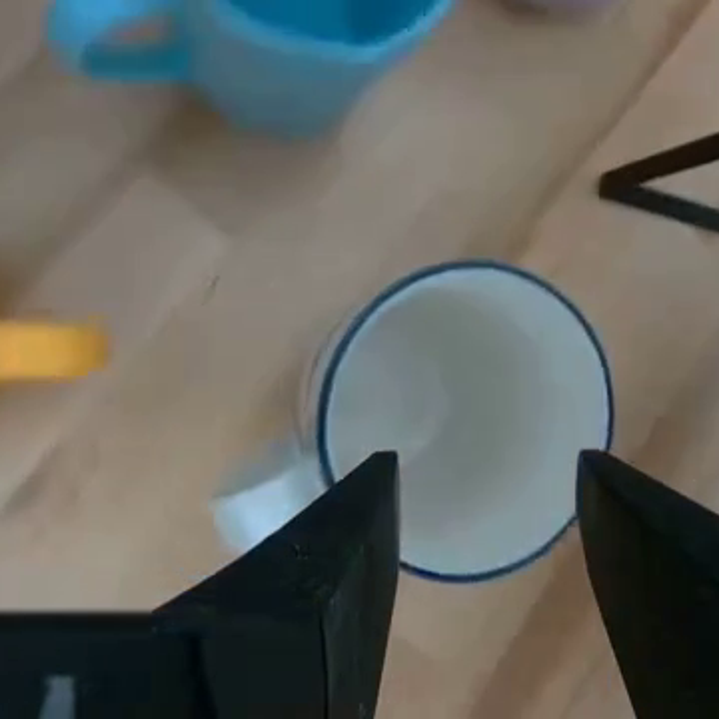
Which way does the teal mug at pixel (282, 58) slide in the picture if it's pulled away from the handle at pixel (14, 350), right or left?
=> Right.
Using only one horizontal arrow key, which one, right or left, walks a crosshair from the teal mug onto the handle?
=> Left.
